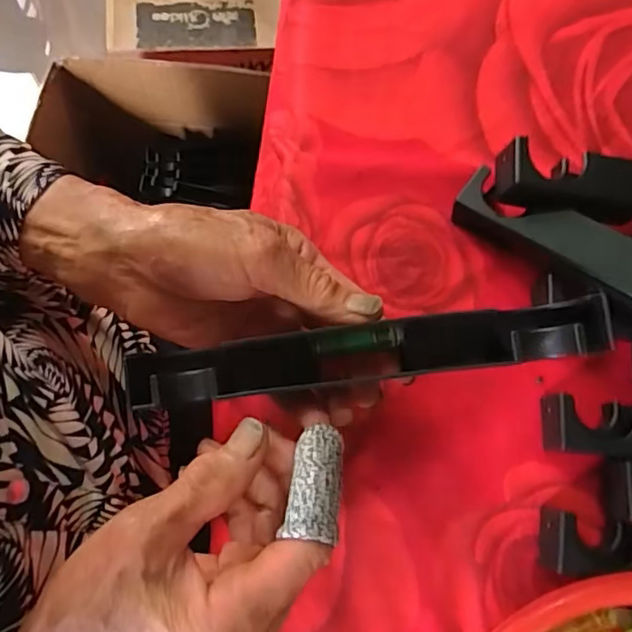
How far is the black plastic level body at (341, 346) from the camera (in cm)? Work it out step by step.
Edges: (127, 383), (611, 322)
Real size ≈ 20.9 cm
Apparent size = √((611 − 127)² + (383 − 322)²) = 488 px
Focal length ≈ 560 px
Depth = focal length × real size / apparent size = 560 × 20.9 / 488 = 24.0 cm
